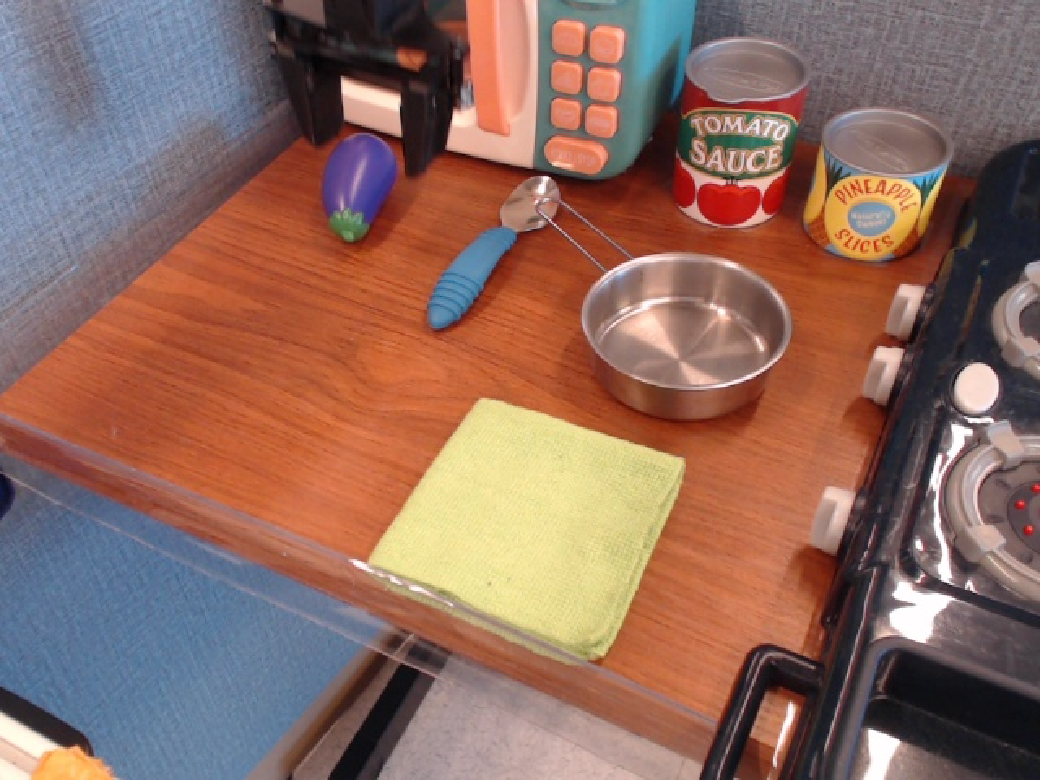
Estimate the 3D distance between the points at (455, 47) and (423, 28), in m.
0.022
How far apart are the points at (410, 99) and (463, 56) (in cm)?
3.2
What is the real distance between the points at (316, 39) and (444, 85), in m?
0.071
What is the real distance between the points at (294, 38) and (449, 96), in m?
0.079
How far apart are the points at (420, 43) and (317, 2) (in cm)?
5.9
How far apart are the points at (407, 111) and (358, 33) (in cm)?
3.9
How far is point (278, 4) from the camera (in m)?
0.449
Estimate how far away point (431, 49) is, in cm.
42.6
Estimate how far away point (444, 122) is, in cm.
47.1
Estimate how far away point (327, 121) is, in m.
0.488
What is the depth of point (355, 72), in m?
0.454
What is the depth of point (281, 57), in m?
0.454
